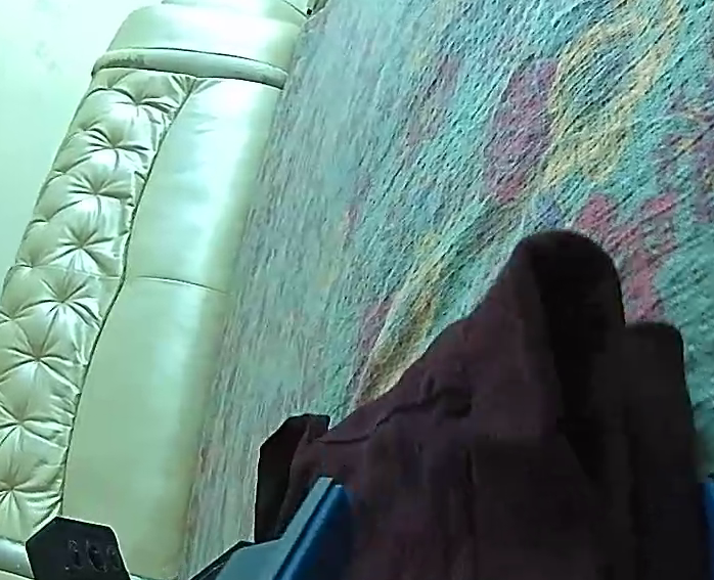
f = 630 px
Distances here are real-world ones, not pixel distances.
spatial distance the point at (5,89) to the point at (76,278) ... 33.2 inches
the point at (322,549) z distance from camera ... 4.0 inches
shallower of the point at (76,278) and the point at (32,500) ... The point at (32,500)
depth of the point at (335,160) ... 23.3 inches
